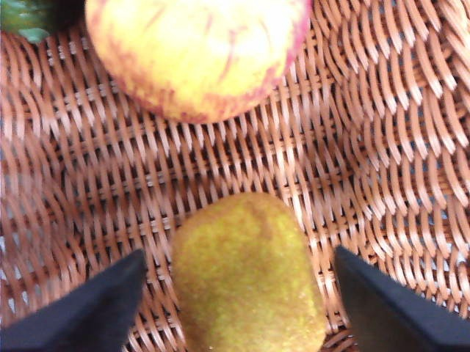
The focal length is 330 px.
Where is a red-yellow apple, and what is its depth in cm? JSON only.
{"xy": [199, 51], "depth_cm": 8.8}
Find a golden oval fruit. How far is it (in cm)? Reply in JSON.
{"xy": [247, 270], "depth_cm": 10.6}
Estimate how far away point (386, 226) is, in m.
0.151
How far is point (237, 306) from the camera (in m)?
0.106
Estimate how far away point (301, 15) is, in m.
0.096
